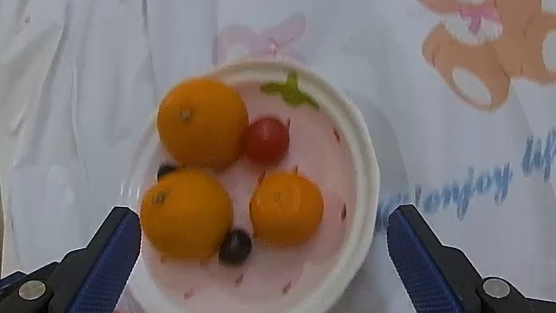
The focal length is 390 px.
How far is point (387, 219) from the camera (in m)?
0.199
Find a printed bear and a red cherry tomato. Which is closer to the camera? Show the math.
Printed bear: at (495, 34), depth ~ 21.0 cm
Red cherry tomato: at (266, 138), depth ~ 24.5 cm
Comparison: 21.0 < 24.5
Closer to the camera: printed bear
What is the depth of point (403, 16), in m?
0.241
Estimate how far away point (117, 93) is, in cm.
34.6
